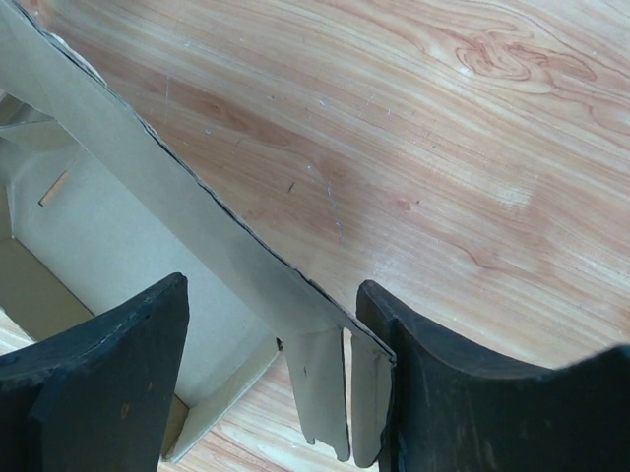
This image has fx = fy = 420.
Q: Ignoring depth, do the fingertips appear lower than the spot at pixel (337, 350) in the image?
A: No.
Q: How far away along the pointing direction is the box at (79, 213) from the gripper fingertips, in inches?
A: 4.3 in more.
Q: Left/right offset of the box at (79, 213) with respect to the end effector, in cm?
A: My estimate is 13.5 cm left.
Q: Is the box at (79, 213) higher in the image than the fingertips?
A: Yes.
